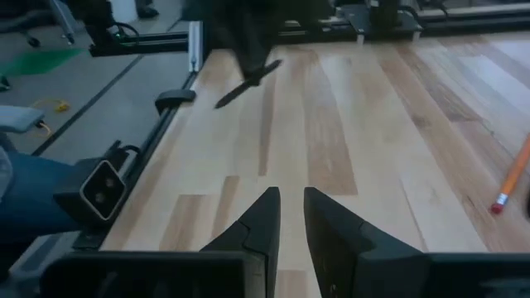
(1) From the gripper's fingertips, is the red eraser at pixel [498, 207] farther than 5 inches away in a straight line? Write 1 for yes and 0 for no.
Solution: 1
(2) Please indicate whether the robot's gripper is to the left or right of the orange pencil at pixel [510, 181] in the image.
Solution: left
